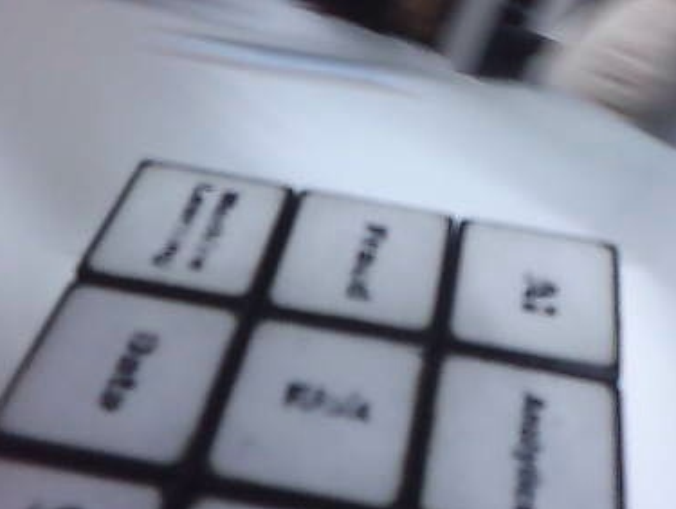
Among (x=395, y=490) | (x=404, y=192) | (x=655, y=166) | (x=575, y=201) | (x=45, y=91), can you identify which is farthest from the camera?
(x=655, y=166)

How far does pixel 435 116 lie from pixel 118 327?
0.238 m

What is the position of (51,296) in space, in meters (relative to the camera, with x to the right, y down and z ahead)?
(-0.058, 0.009, 0.174)

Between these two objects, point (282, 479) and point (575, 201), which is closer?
point (282, 479)

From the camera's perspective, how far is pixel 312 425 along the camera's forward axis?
7.5 centimetres

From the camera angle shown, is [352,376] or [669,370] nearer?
[352,376]

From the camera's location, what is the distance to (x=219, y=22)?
274 mm

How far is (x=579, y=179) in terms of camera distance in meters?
0.334

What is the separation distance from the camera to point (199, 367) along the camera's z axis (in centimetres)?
8.0

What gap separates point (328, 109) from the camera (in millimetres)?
273

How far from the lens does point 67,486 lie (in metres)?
0.071

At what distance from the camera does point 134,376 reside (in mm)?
79

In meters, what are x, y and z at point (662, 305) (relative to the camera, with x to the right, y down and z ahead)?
(0.121, 0.019, 0.298)

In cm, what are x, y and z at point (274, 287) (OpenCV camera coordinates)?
(-0.7, 0.3, 8.7)

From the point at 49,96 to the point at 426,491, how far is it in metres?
0.171

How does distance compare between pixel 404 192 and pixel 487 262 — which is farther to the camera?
pixel 404 192

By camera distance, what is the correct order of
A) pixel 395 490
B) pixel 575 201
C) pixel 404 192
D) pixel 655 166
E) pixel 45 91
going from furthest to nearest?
pixel 655 166 → pixel 575 201 → pixel 404 192 → pixel 45 91 → pixel 395 490

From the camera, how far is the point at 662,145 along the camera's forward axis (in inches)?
16.16

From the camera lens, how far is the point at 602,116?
0.395 metres

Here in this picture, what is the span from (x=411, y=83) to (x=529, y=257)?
0.766 ft

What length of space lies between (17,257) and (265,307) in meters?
0.108

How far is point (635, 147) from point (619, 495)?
34.8cm

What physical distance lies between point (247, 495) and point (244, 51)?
0.218 m
